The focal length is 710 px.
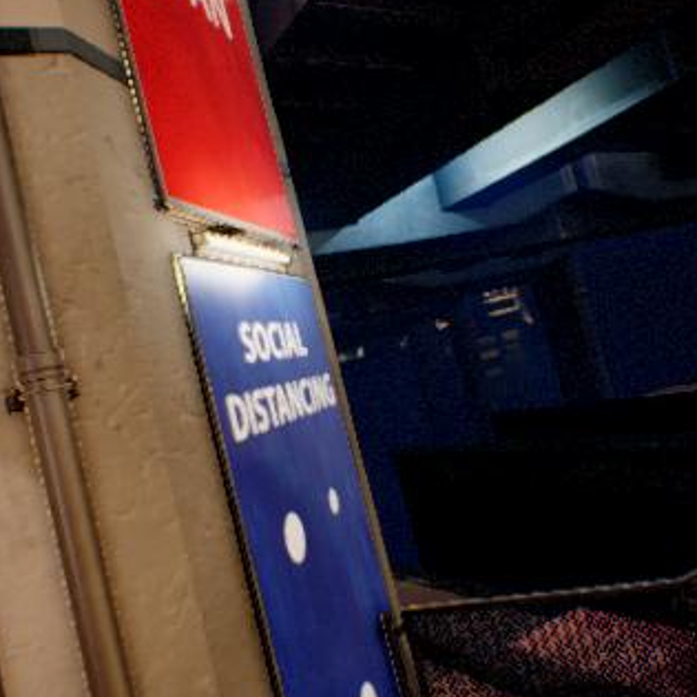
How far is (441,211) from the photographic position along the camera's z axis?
23205 mm

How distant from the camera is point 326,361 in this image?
6923mm

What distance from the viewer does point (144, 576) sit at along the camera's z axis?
3758 mm

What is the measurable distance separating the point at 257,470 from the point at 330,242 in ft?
54.3

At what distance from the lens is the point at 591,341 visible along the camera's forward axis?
4753 cm

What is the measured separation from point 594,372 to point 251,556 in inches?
1803

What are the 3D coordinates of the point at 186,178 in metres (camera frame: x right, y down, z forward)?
(-1.15, -1.21, 4.91)

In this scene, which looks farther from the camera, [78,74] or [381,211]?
[381,211]

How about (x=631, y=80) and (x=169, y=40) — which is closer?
(x=169, y=40)

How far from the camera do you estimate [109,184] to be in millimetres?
4027

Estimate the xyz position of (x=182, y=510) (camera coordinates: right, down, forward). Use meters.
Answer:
(-0.94, 0.90, 3.94)

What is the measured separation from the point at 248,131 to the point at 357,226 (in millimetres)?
15172

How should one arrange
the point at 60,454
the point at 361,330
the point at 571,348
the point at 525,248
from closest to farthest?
the point at 60,454 → the point at 525,248 → the point at 571,348 → the point at 361,330

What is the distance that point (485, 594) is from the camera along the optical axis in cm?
1019

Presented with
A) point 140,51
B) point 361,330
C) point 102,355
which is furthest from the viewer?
point 361,330

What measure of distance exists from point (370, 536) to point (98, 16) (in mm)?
4983

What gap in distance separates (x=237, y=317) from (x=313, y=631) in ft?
7.55

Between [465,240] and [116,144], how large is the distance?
21.8m

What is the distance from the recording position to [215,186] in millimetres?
5361

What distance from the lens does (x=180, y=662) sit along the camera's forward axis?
12.4 ft

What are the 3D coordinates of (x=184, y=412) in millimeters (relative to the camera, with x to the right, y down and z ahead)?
(-994, 379, 4224)

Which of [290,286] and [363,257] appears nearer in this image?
[290,286]

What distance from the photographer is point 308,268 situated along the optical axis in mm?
7375
